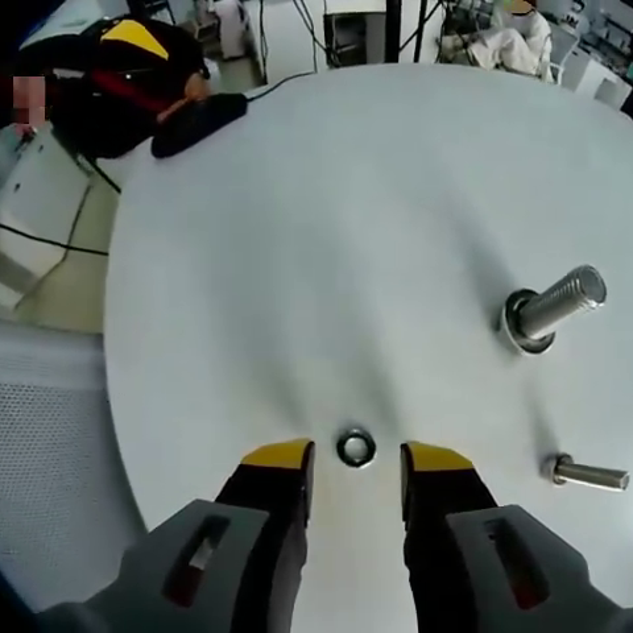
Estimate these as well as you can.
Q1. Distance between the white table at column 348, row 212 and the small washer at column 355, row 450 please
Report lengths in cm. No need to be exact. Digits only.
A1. 14

